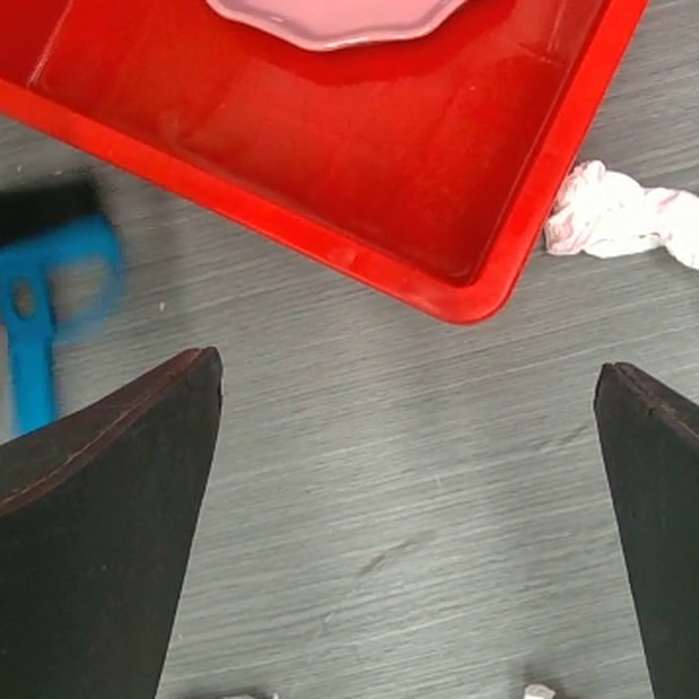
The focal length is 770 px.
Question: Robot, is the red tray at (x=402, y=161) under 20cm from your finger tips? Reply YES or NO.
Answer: NO.

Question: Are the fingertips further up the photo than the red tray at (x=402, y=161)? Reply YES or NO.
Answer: NO.

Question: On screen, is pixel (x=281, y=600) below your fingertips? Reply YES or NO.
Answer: YES.

